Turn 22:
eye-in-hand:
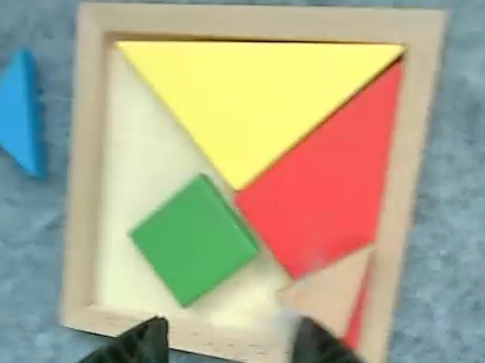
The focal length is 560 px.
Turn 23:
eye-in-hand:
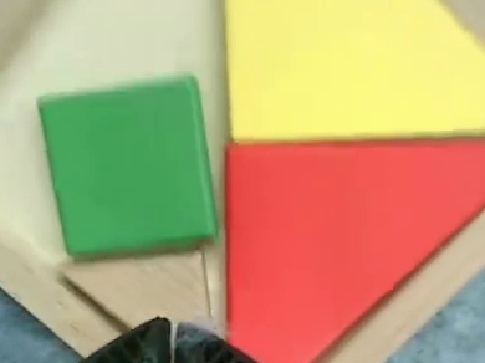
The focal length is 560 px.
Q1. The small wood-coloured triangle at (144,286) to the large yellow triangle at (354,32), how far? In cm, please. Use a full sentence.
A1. As the crow flies, the small wood-coloured triangle at (144,286) to the large yellow triangle at (354,32) is 7.4 centimetres.

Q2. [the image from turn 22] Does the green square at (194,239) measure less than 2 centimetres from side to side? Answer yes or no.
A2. No.

